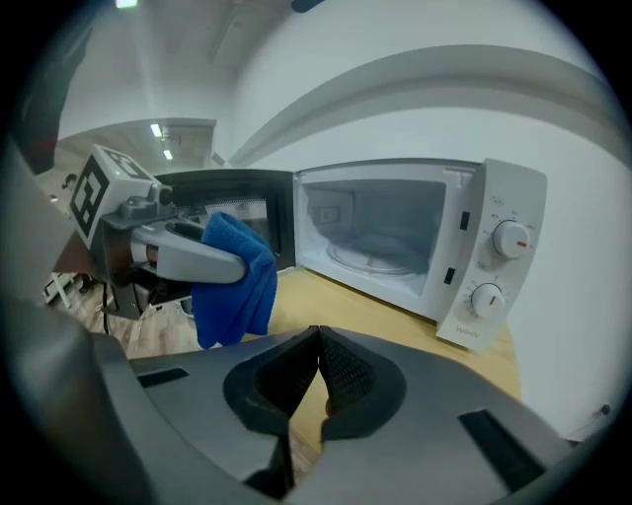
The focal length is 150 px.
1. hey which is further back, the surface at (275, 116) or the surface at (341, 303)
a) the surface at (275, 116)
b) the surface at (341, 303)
a
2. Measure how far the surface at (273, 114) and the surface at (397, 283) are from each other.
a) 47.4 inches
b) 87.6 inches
a
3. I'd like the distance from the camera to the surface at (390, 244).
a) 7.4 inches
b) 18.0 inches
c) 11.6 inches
b
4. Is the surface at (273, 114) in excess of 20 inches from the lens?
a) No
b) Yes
b
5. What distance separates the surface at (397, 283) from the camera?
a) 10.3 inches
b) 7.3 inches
a
